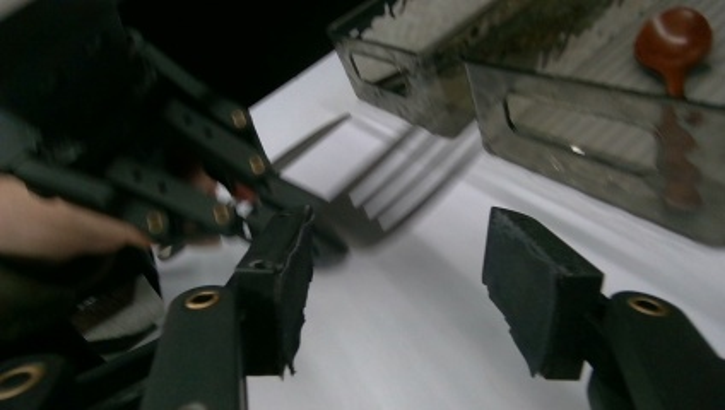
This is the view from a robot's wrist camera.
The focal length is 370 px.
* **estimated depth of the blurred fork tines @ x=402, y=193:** 28.1 cm
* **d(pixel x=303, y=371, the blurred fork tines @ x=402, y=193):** 14.0 cm
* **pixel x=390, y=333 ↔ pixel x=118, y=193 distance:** 14.9 cm
